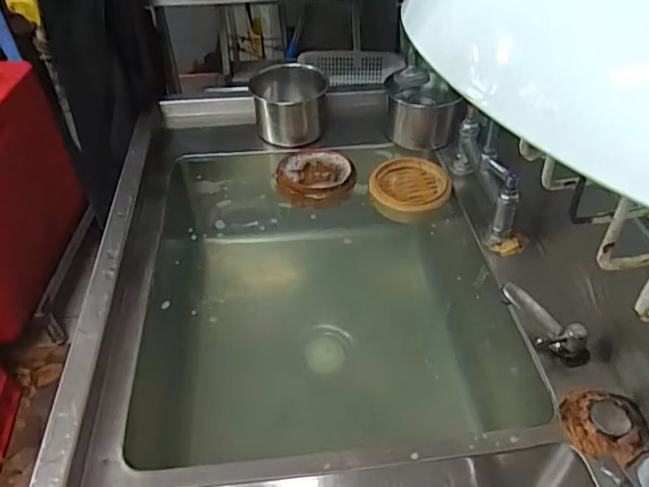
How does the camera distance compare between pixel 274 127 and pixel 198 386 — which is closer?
pixel 274 127

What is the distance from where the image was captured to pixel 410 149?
1.036m

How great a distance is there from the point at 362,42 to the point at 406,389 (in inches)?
41.13

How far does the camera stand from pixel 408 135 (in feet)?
3.444

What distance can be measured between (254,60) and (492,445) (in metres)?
1.474

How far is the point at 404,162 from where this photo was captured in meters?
1.008

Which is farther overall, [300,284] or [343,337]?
[300,284]

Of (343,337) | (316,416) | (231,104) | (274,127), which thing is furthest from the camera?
(316,416)

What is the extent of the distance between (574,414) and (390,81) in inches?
28.39

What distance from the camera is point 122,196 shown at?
900 mm

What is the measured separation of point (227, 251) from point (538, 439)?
2.242ft

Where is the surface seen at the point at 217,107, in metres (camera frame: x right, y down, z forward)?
(-0.238, -0.303, 1.168)

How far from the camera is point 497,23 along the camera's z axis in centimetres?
17.8

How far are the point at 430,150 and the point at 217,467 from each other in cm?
72.8

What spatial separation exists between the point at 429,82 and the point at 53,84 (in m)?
1.507

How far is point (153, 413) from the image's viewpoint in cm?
130.1

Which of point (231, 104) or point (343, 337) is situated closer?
point (343, 337)

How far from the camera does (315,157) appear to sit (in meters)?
1.041

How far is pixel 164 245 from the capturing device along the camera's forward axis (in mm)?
1081

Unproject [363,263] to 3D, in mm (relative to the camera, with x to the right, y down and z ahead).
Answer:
(80, 41, 1082)

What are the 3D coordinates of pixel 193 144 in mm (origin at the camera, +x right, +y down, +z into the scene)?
(-299, -226, 1196)

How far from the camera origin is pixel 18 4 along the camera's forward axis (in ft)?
5.604

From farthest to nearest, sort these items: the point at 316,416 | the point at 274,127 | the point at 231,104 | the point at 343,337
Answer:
the point at 316,416, the point at 231,104, the point at 274,127, the point at 343,337
